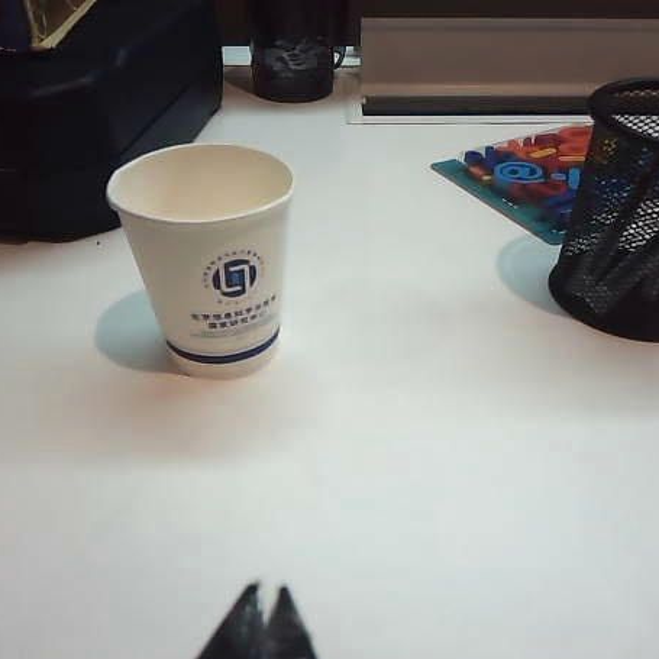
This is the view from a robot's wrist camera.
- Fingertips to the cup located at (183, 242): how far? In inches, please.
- The gap is 6.9 in.
